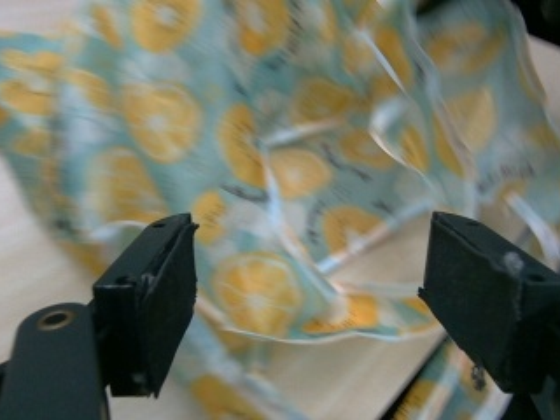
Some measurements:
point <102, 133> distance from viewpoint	7 inches
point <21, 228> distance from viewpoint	9 inches
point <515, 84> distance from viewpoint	9 inches
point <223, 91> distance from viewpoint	9 inches
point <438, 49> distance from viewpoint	9 inches
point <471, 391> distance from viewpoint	7 inches
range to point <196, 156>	8 inches
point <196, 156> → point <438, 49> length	6 inches
